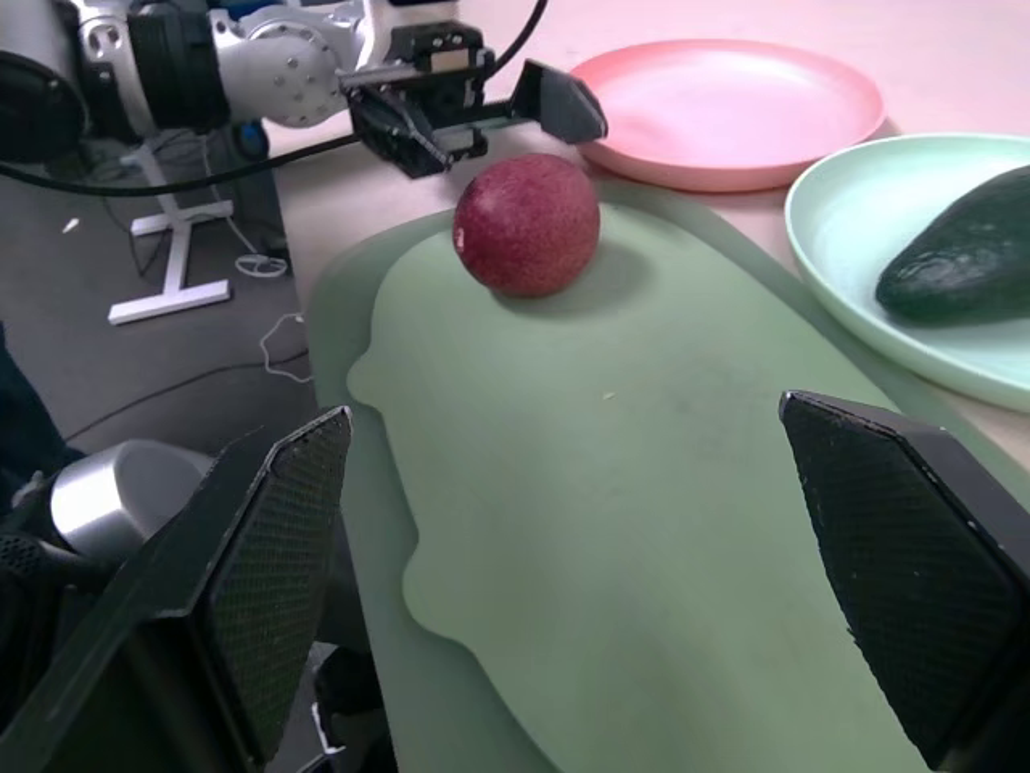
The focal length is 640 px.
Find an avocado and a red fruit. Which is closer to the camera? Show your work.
Avocado: at (963, 272), depth ≈ 22.8 cm
Red fruit: at (527, 218), depth ≈ 25.1 cm
Comparison: 22.8 < 25.1
Closer to the camera: avocado
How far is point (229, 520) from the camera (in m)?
0.064
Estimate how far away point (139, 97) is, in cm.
31.4
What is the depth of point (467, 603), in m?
0.185
